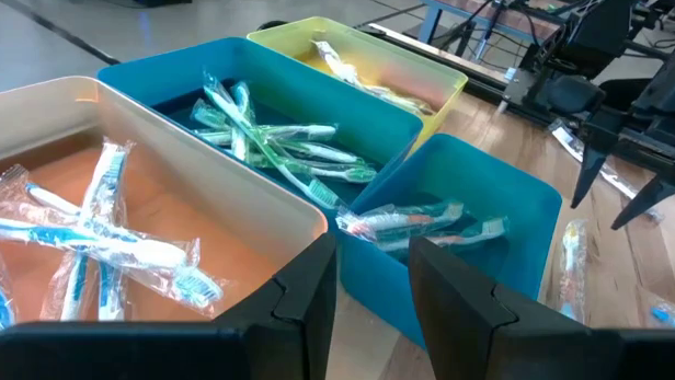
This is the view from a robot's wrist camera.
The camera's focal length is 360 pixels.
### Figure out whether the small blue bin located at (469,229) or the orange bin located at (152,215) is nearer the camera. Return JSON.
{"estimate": "orange bin"}

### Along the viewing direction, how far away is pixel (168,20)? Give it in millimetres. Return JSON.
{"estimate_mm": 2833}

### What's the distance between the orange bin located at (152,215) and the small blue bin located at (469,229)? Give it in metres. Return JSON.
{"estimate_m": 0.275}

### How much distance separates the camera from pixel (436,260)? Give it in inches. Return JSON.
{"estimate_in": 3.3}

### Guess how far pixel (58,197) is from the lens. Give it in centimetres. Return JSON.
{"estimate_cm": 25.8}

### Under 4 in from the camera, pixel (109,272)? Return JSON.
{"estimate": false}

